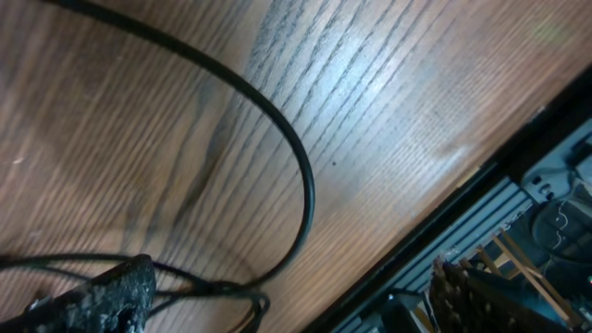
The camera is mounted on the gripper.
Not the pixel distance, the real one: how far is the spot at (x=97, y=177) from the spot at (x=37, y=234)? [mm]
46 millimeters
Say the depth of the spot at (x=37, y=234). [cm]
14.7 centimeters
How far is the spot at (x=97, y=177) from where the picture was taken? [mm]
139 millimeters
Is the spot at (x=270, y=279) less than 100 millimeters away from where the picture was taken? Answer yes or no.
no
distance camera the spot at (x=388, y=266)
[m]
0.256 meters
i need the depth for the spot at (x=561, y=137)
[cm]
19.6 centimeters
